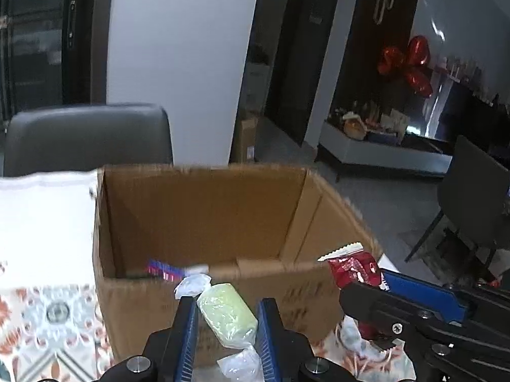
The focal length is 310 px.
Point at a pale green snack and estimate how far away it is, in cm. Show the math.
Location: (224, 309)
Endpoints: (211, 328), (246, 305)
Size in pixels = sqrt((246 - 211)^2 + (328 - 305)^2) = 42 px
Real size: about 1.7 cm
Distance = focal length * real size / size in pixels = 310 * 1.7 / 42 = 12.5 cm
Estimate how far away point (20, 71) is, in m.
1.017
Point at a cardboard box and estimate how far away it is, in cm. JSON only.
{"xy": [260, 223], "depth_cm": 37.7}
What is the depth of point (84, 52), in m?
1.061
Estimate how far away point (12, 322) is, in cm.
28.6
